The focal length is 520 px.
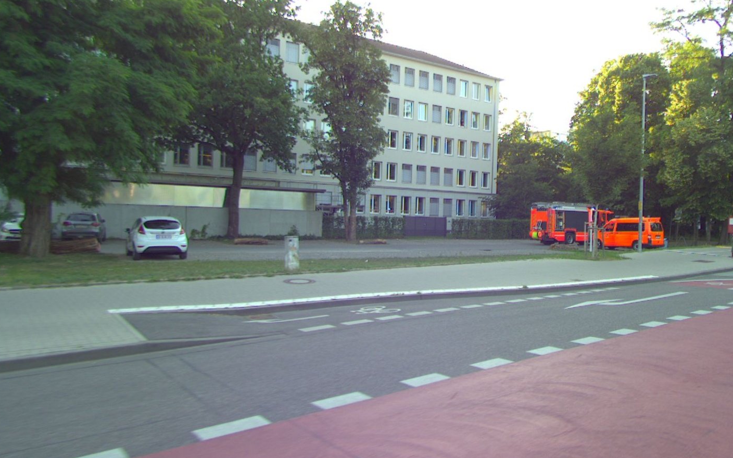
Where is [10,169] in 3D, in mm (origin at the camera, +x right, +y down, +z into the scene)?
(-11122, -1796, 17248)

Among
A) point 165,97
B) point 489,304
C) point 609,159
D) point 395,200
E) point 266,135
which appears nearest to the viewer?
point 489,304

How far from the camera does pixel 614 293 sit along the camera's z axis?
11606 mm

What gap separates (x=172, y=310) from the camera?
8715 millimetres

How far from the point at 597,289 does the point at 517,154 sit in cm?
5857

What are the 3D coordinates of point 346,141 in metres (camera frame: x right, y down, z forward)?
(-1.18, -5.37, 33.01)

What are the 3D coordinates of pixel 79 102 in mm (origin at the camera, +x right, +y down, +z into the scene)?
(-8191, -3513, 15561)

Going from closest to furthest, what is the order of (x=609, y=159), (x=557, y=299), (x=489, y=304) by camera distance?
(x=489, y=304), (x=557, y=299), (x=609, y=159)

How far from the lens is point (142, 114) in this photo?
18417mm

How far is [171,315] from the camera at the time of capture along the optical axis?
329 inches

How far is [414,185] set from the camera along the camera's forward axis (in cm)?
5349

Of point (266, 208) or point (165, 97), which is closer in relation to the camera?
point (165, 97)

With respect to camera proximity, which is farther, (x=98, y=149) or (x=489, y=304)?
(x=98, y=149)

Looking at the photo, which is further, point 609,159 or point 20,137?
point 609,159

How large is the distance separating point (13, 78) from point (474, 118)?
47385mm

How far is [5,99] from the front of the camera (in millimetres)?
15438

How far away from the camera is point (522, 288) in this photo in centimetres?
1234

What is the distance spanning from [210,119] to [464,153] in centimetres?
3301

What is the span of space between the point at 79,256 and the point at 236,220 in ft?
51.6

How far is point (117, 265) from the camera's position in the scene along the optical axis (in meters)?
15.8

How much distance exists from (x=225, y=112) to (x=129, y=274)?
1798 cm

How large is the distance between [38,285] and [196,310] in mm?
3629

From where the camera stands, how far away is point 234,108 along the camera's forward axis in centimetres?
3334
